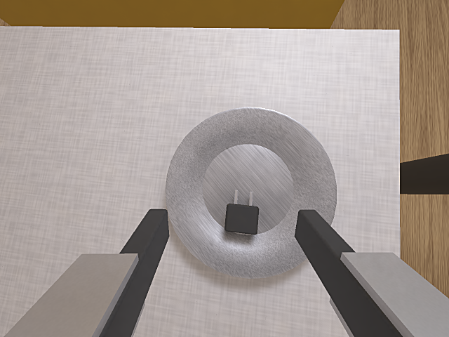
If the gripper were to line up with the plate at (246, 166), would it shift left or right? Right.
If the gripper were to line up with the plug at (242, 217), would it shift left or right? Right.
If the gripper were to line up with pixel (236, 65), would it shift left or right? Right.
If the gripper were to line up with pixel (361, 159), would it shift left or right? Right.
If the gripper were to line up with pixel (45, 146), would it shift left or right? Left.
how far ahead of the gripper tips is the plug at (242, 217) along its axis Approx. 99 millimeters.
